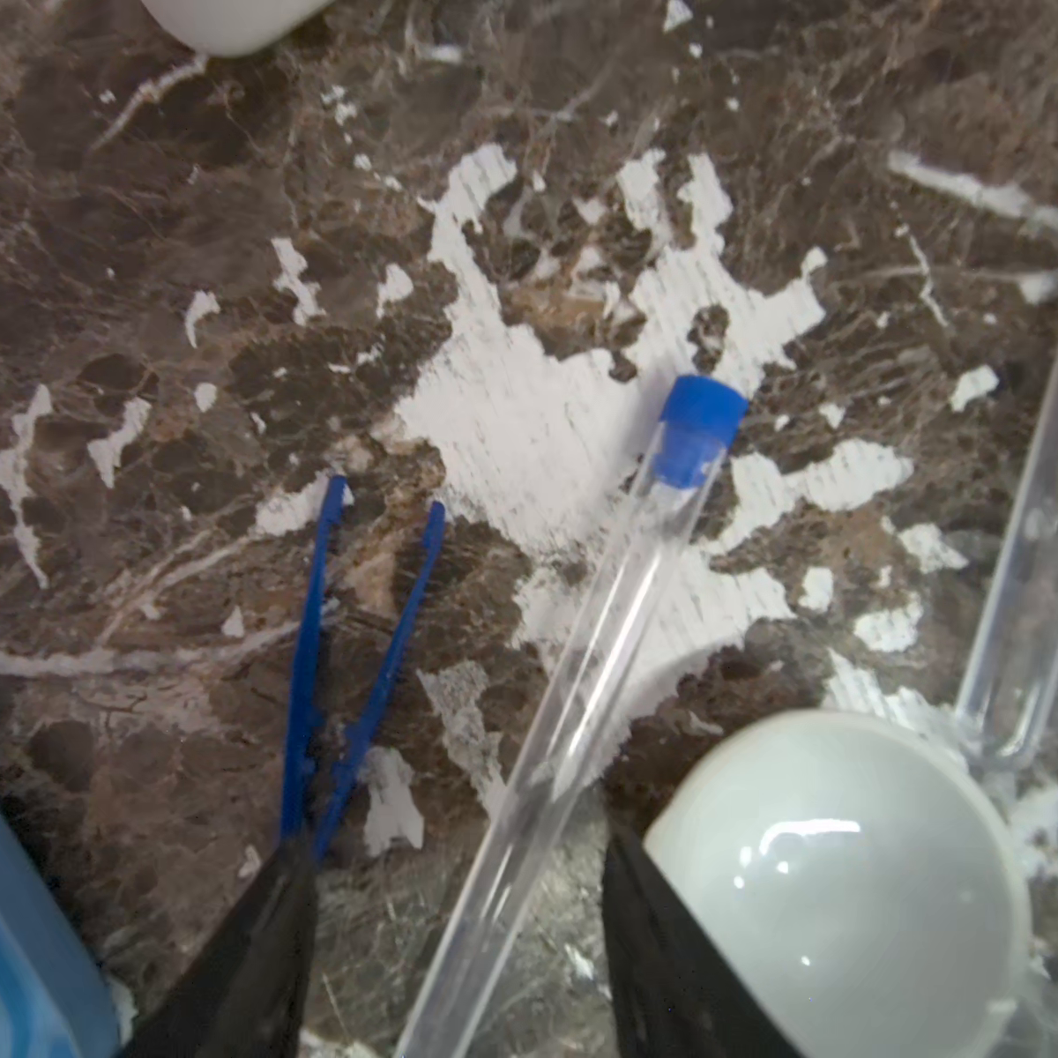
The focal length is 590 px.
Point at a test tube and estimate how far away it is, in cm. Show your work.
Position in the image: (579, 718)
Edges: (537, 710), (614, 742)
Span in pixels = sqrt((614 - 537)^2 + (742 - 710)^2) = 83 px
Physical span: about 1.9 cm
Distance from the camera = focal length * physical span / span in pixels = 590 * 1.9 / 83 = 13.5 cm
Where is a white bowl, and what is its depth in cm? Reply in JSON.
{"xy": [826, 843], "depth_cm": 11.8}
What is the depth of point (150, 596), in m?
0.143
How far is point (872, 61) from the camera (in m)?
0.134
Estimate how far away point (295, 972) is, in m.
0.084
